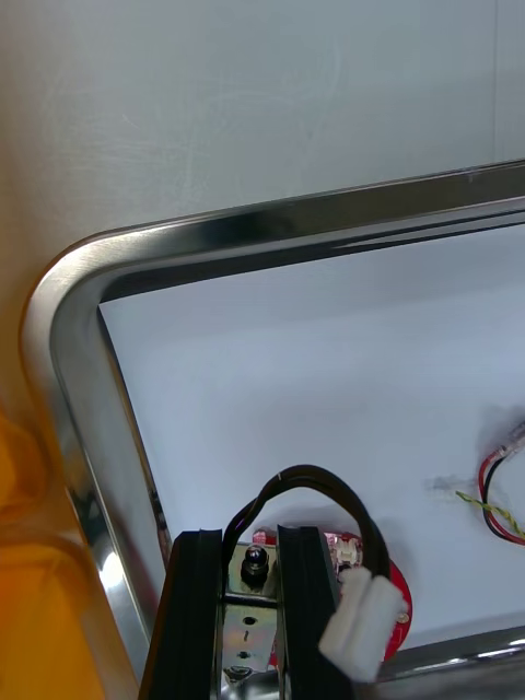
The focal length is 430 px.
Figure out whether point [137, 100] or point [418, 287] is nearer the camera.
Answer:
Point [137, 100].
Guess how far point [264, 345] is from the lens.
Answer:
16.9 centimetres.
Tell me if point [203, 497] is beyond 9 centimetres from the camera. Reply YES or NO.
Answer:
YES.
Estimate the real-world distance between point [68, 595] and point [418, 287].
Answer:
20.4 centimetres.
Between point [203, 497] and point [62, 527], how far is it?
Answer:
6.4 centimetres.
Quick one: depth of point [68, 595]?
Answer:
19.4 centimetres.
